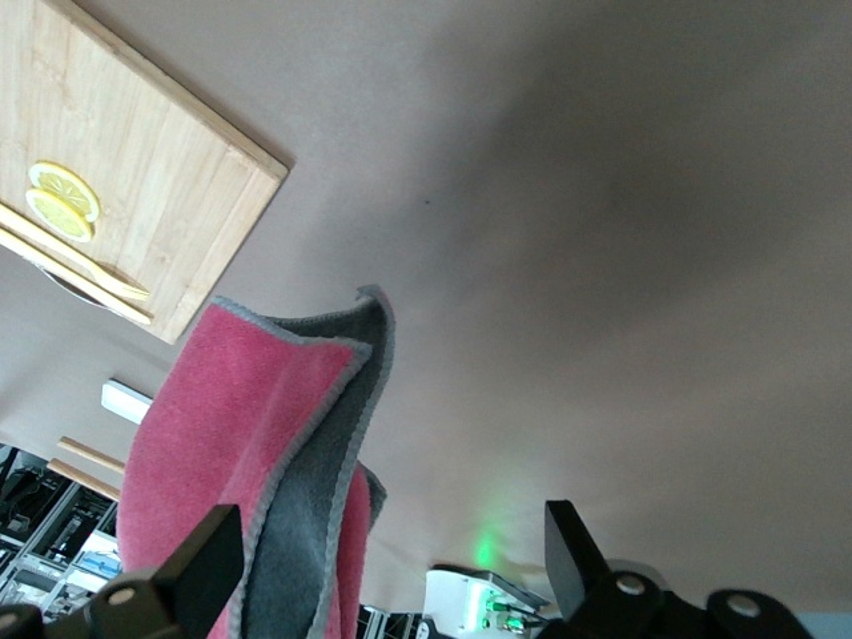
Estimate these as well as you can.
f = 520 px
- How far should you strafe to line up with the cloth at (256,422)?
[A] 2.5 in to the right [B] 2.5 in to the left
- B
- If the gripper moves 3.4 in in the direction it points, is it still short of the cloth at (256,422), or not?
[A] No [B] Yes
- A
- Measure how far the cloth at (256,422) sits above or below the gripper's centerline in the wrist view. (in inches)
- 0.3 in up
